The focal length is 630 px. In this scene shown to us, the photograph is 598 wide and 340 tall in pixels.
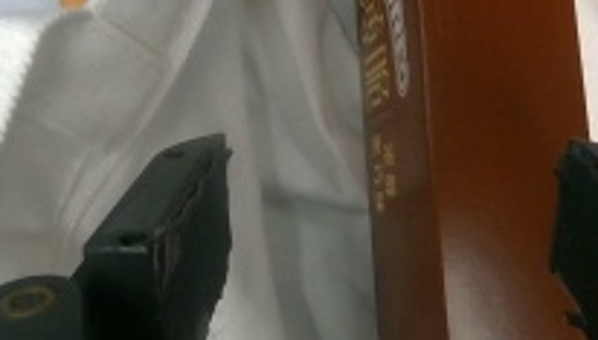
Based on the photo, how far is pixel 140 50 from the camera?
0.427 feet

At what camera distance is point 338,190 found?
21.3 centimetres

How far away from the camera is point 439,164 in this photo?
0.16 m

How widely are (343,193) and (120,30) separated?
0.355 feet

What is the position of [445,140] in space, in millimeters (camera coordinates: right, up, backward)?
(37, 7, -158)

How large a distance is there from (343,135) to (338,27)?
3.8 cm

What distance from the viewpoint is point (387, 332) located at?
19.6cm

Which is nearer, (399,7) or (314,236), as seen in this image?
(399,7)

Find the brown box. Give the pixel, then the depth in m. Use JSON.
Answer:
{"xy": [471, 114], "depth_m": 0.160}

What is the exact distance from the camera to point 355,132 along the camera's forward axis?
21.2cm

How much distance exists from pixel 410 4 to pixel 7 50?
101mm

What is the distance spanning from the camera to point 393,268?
7.42 inches

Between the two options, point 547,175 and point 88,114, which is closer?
point 88,114

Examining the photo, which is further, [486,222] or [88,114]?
[486,222]

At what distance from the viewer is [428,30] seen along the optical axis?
0.525 ft

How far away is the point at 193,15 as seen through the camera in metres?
0.14

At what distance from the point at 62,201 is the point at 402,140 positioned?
89 mm

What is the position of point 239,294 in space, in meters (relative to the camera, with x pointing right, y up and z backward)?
(-0.016, -0.034, -0.175)
